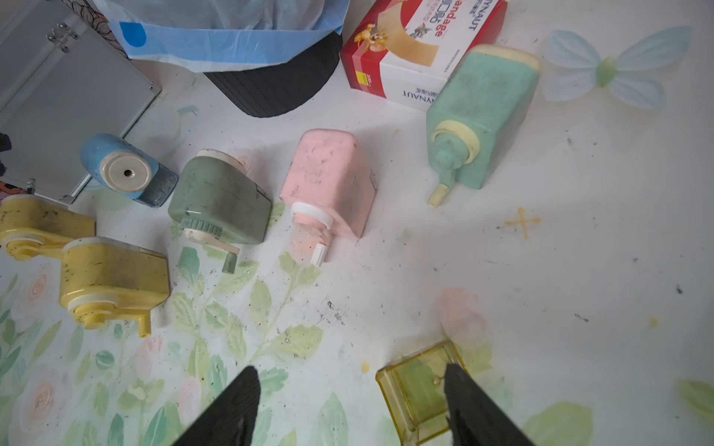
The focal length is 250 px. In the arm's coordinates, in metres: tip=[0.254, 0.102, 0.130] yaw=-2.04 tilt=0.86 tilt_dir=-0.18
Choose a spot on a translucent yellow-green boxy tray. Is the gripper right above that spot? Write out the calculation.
Translucent yellow-green boxy tray: pixel (410, 380)
Spot straight below the gripper: (399, 351)
Offset right in the image ~ 0.008 m
Offset up in the image ~ -0.018 m
Image right, in the arm's axes = (cos(yaw), sin(yaw)) = (cos(-2.04), sin(-2.04)) = (-0.452, -0.892)
Image up, in the arm's axes = (-sin(yaw), cos(yaw)) = (0.892, -0.452)
Move = offset right * image right + offset up * image up = 0.008 * (-0.452, -0.892) + (-0.018) * (0.892, -0.452) = (-0.020, 0.001) m
New position = tip + move = (0.254, 0.102) + (-0.020, 0.001) = (0.234, 0.103) m
Length of the move = sqrt((-0.020)**2 + 0.001**2) = 0.02002 m
Lined up (within 0.02 m)? 0.02002 >= 0.02, so no
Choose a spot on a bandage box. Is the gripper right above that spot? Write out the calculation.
Bandage box: pixel (407, 45)
Spot straight below the gripper: (399, 351)
Offset right in the image ~ 0.030 m
Offset up in the image ~ 0.261 m
Image right, in the arm's axes = (cos(yaw), sin(yaw)) = (cos(-2.04), sin(-2.04)) = (-0.452, -0.892)
Image up, in the arm's axes = (-sin(yaw), cos(yaw)) = (0.892, -0.452)
Move = offset right * image right + offset up * image up = 0.030 * (-0.452, -0.892) + 0.261 * (0.892, -0.452) = (0.219, -0.145) m
New position = tip + move = (0.254, 0.102) + (0.219, -0.145) = (0.473, -0.043) m
Length of the move = sqrt(0.219**2 + (-0.145)**2) = 0.263 m
Lined up (within 0.02 m)? 0.263 >= 0.02, so no
